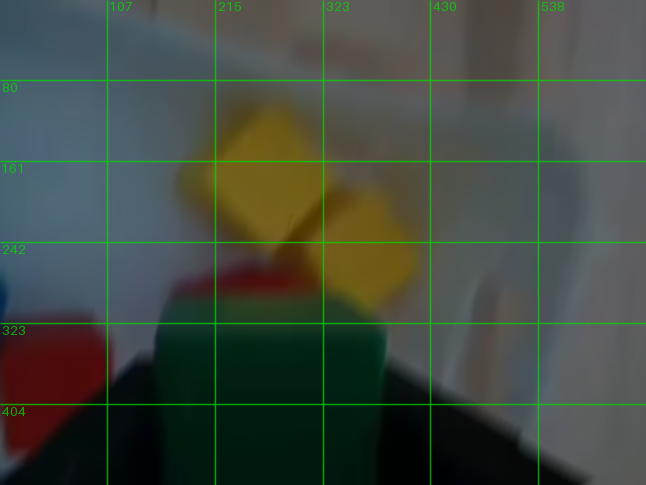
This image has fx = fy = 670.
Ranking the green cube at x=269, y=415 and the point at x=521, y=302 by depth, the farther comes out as the point at x=521, y=302.
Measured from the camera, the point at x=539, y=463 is 75 mm away.
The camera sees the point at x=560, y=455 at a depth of 296 mm.
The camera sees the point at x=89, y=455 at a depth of 67 mm.
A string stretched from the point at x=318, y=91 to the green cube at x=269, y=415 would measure 161 mm.
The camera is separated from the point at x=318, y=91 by 227 mm.
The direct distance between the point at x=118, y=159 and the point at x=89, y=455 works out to 141 mm.
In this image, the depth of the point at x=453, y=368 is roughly 265 mm.
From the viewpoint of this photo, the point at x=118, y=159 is 195 mm away.
